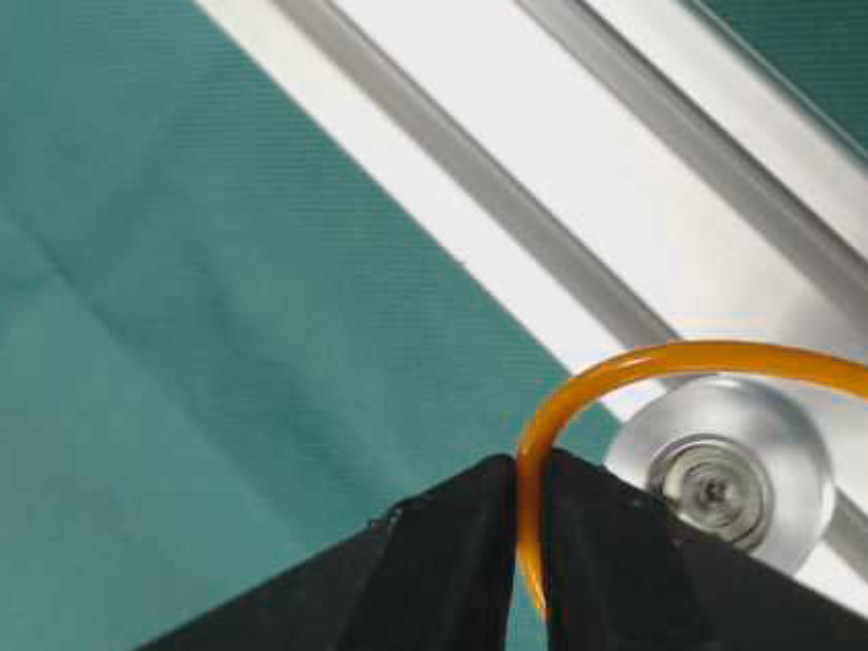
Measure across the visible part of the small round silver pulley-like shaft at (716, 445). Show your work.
Actual span: about 2.9 cm
Opposite edges: (651, 402), (828, 521)
Apparent span = sqrt((828 - 651)^2 + (521 - 402)^2) = 213 px
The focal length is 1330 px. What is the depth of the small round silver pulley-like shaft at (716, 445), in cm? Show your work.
Depth = focal length * actual span / apparent span = 1330 * 2.9 / 213 = 18.1 cm
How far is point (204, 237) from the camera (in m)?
0.291
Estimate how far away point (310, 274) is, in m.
0.282
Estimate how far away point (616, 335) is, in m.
0.231
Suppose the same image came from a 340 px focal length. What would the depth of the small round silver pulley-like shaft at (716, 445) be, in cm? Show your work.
Depth = focal length * actual span / apparent span = 340 * 2.9 / 213 = 4.6 cm
